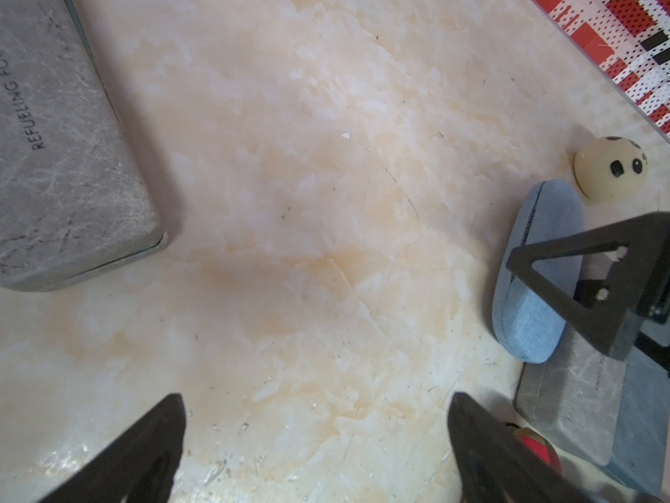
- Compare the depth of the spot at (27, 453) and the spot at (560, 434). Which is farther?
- The spot at (560, 434).
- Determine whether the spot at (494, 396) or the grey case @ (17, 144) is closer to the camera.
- The grey case @ (17, 144).
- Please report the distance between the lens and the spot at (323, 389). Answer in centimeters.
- 18.4 centimeters.
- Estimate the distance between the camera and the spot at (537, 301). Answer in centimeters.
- 22.9 centimeters.
